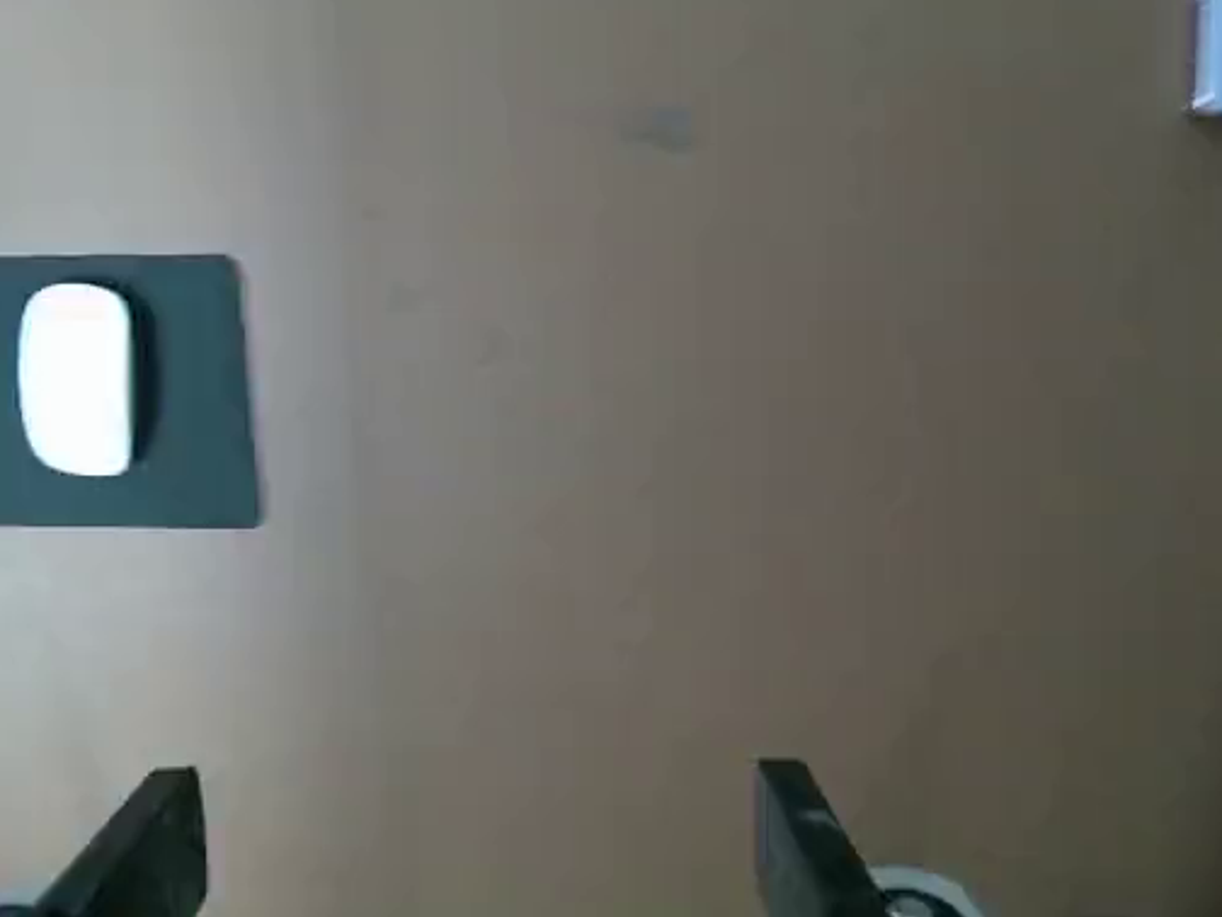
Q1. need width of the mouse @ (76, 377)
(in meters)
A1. roughly 0.068 meters

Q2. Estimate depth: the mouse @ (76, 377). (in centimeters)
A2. roughly 53.1 centimeters

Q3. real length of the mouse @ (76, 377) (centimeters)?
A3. roughly 11.1 centimeters

